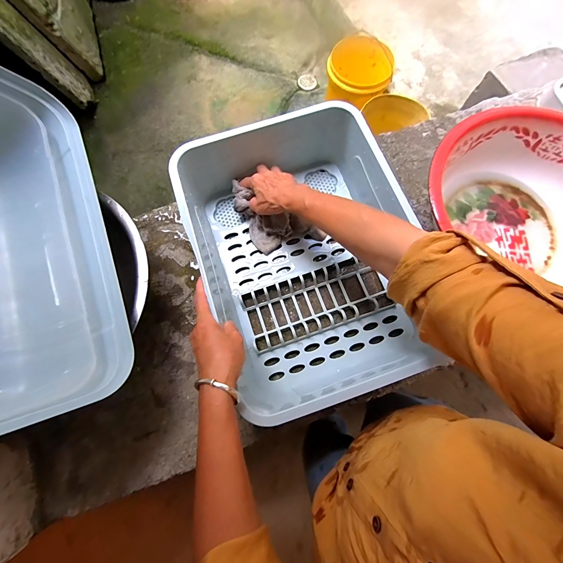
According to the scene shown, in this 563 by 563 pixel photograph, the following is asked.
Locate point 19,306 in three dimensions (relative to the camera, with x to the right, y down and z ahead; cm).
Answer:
(-35.6, 3.4, 38.9)

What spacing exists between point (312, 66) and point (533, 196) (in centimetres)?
179.6

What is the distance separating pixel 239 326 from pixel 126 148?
1.598m

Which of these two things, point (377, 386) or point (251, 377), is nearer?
point (377, 386)

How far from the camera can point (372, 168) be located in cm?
46.1

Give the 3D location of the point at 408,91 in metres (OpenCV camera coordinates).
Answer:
(0.659, -0.986, 1.486)

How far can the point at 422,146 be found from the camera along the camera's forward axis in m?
0.607

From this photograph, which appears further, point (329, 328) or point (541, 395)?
point (329, 328)

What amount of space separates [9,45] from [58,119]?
4.318ft

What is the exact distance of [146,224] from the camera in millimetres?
567

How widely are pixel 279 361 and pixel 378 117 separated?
4.740 feet

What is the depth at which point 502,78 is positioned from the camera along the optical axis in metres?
0.764

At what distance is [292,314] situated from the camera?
510mm

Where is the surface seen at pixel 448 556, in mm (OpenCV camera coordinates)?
(116, 190, 199)

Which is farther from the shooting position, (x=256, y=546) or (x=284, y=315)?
(x=284, y=315)

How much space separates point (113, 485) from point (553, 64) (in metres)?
1.422

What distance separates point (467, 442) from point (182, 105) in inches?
79.34

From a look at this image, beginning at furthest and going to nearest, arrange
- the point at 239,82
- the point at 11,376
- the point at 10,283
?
the point at 239,82, the point at 10,283, the point at 11,376

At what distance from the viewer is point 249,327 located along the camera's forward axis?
1.620 ft

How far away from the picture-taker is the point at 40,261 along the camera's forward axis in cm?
42.4

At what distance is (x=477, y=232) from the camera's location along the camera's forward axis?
538 millimetres

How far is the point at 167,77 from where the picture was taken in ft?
5.717

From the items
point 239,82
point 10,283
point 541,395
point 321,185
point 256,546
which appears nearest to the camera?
point 541,395
